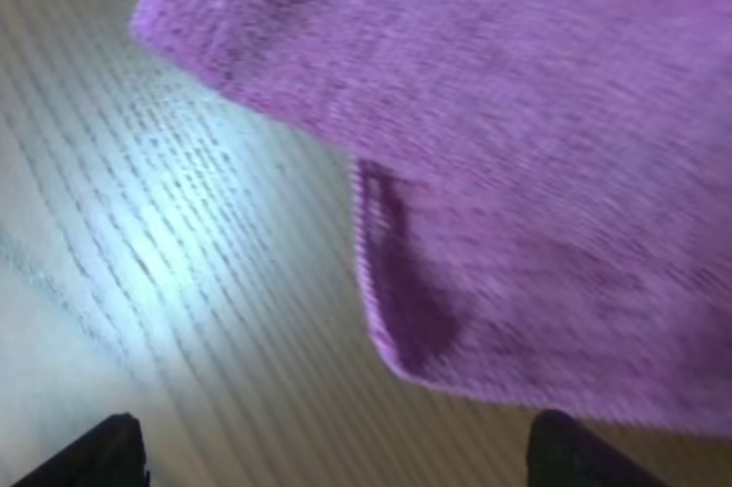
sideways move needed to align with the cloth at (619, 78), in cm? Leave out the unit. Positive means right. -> +6.5
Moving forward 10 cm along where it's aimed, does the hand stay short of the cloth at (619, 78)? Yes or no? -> no
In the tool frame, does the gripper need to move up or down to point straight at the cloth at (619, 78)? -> up
